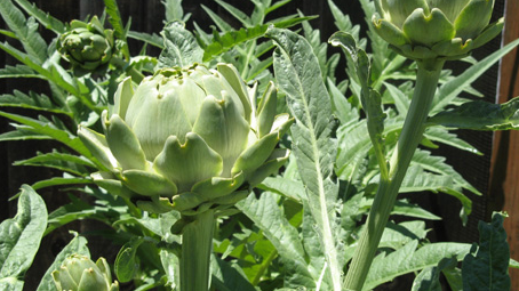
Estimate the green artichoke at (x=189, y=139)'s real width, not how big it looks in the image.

4.3 inches.

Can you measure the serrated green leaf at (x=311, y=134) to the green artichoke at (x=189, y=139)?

6.4 inches.

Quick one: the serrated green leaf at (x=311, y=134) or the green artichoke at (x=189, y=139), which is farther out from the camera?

The serrated green leaf.

